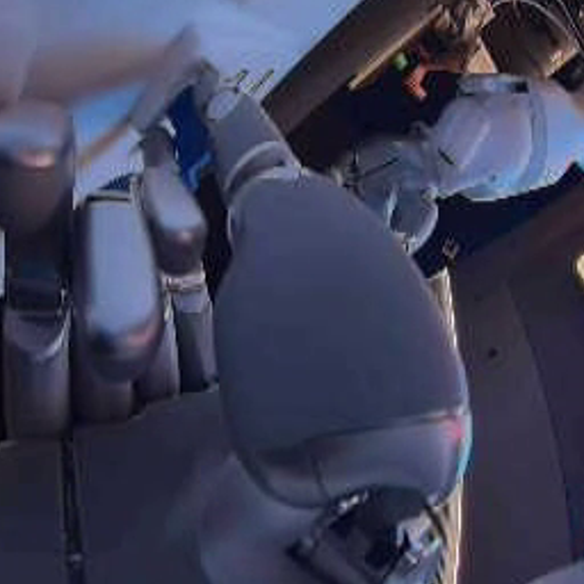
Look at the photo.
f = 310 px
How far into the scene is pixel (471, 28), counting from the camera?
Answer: 1.017 metres
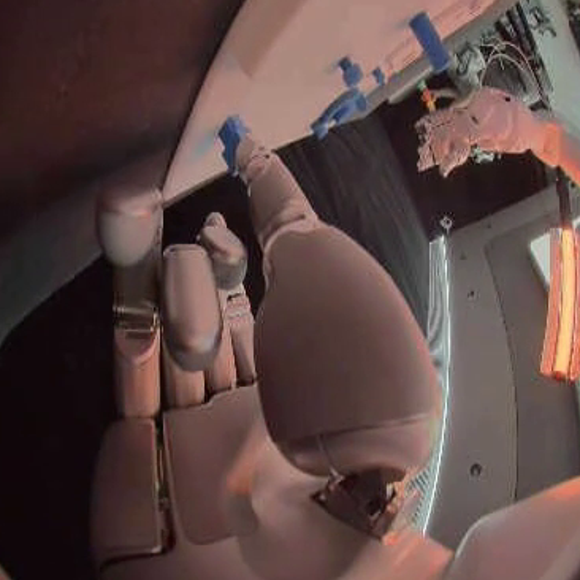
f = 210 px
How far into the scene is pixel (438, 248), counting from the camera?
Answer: 2.510 metres
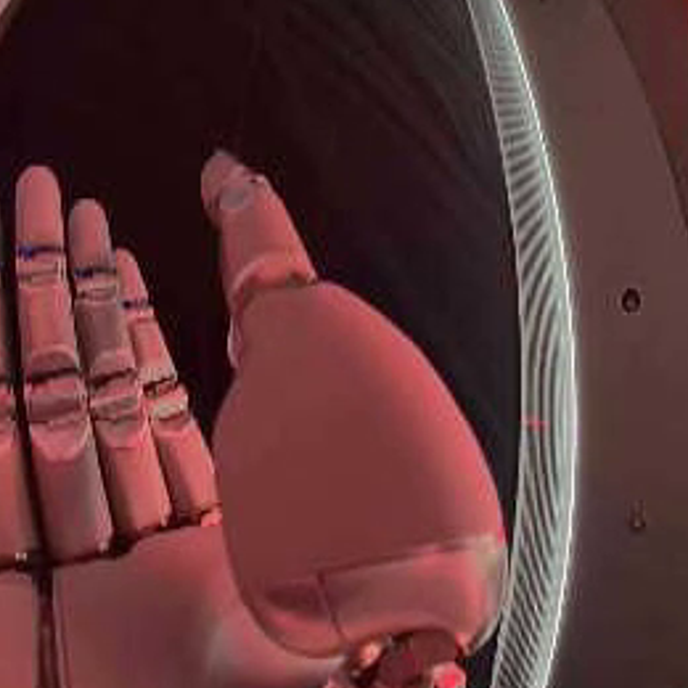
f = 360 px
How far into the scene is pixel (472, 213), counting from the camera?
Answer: 1.214 metres
